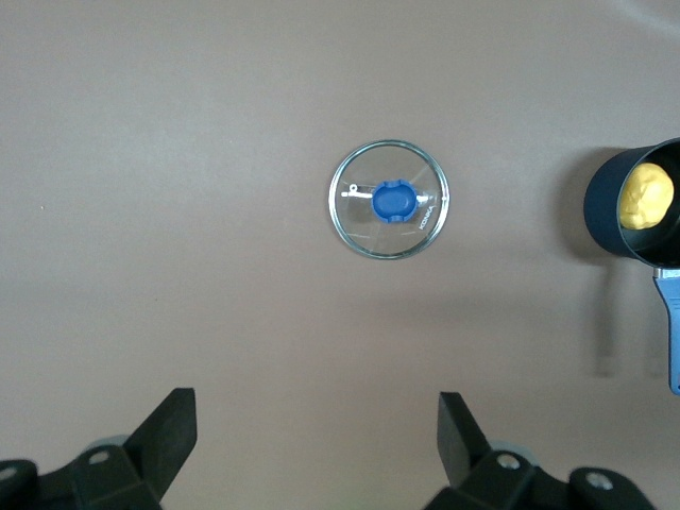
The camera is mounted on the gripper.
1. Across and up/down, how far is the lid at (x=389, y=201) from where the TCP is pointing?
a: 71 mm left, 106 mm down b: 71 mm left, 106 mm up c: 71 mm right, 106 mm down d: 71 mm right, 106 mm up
d
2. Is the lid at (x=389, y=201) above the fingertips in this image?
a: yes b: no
a
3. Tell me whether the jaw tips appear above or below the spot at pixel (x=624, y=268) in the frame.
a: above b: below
b
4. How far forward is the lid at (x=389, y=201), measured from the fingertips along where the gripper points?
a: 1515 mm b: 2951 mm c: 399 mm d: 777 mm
c
